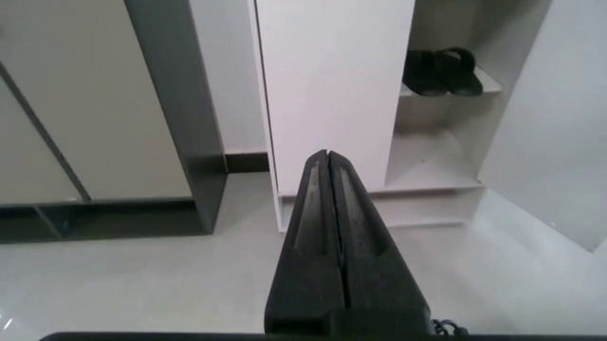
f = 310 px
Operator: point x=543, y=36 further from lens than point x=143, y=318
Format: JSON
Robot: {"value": false}
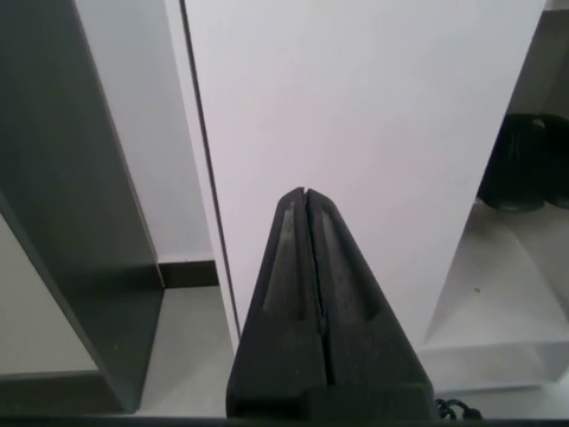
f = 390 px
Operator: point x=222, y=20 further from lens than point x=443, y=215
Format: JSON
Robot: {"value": false}
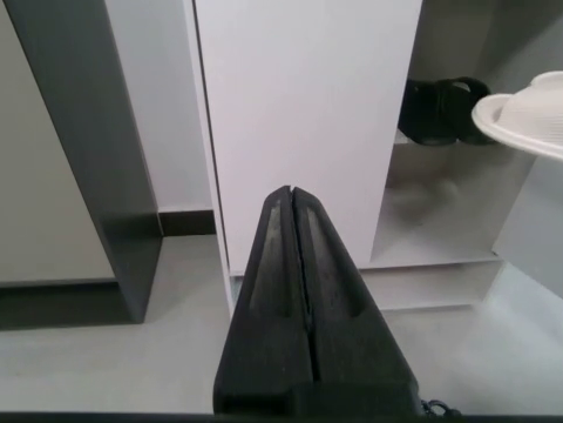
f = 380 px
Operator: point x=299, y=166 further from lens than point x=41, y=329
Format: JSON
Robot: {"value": false}
